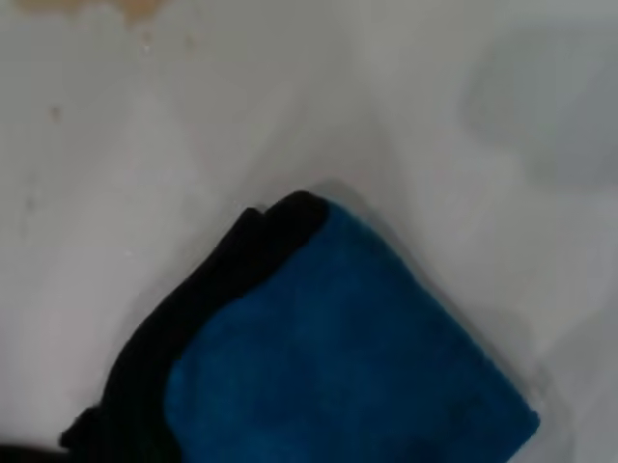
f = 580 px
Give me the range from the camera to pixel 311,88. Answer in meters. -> approx. 0.175m
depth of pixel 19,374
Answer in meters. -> approx. 0.175m
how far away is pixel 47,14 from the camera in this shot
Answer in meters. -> approx. 0.172m
